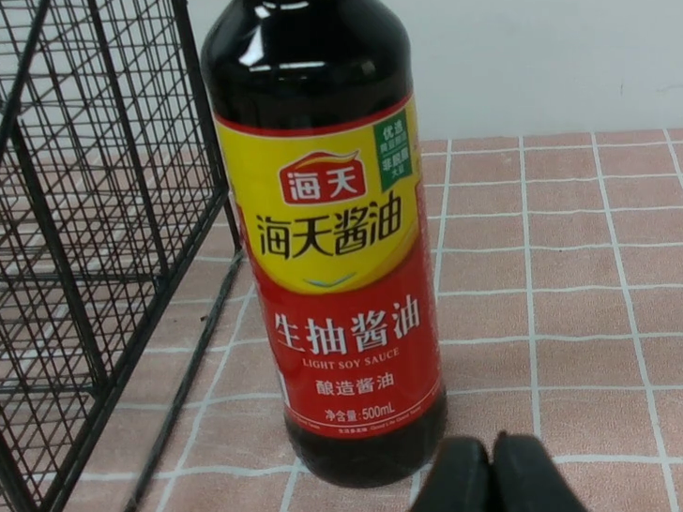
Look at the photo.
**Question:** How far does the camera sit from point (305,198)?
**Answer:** 9.6 inches

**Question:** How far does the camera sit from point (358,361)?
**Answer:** 11.1 inches

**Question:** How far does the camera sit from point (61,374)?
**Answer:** 15.8 inches

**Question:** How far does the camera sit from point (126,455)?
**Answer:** 14.2 inches

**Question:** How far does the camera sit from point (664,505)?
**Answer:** 11.8 inches

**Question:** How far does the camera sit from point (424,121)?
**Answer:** 23.8 inches

